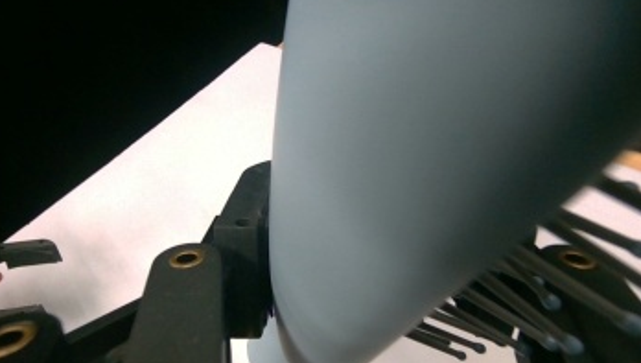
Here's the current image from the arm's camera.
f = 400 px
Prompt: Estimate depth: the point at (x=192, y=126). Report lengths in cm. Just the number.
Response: 49.2

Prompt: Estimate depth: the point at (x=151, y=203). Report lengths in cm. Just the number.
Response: 42.6

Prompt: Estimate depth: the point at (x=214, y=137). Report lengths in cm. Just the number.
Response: 46.8

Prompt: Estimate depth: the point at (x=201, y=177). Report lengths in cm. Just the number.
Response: 43.0

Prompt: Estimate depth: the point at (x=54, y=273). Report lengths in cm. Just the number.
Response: 40.2

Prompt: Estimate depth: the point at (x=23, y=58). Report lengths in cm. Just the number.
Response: 77.1

